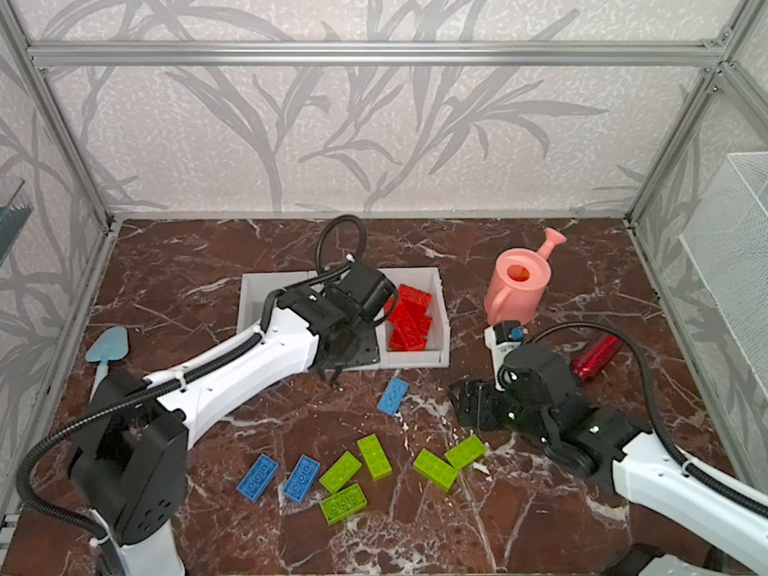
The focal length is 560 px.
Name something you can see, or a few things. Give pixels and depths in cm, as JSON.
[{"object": "red handled tool", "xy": [601, 352], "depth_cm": 97.4}, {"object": "pink toy watering can", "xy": [515, 291], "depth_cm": 96.9}]
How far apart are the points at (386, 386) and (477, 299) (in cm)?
26.7
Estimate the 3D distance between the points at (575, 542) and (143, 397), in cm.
67.9
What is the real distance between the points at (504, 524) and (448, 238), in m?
0.578
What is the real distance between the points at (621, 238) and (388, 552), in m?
0.822
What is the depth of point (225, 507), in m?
0.846
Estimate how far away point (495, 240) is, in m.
1.198
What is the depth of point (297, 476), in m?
0.852
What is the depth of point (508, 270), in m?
0.989
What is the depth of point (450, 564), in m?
0.796
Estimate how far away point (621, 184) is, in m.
1.216
